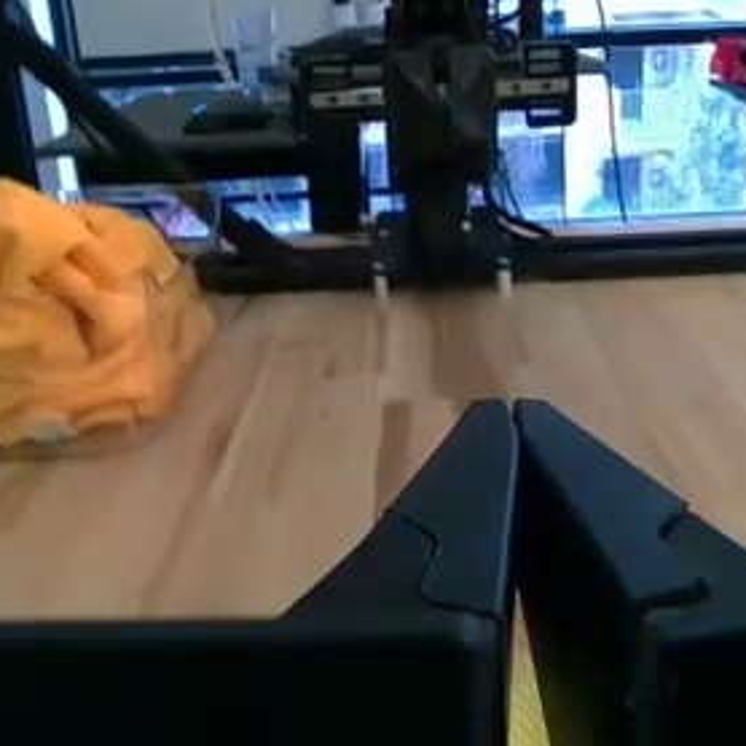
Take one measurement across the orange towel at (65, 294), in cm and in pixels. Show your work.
Real size: about 14.1 cm
Edge pixels: (44, 444), (78, 208)
Apparent size = sqrt((78 - 44)^2 + (444 - 208)^2) = 238 px
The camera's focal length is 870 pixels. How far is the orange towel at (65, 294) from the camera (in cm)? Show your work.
Depth = focal length * real size / apparent size = 870 * 14.1 / 238 = 51.5 cm
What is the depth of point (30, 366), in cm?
47.7
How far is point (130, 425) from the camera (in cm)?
53.9
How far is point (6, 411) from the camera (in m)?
0.491
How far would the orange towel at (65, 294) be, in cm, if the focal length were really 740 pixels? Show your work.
Depth = focal length * real size / apparent size = 740 * 14.1 / 238 = 43.8 cm
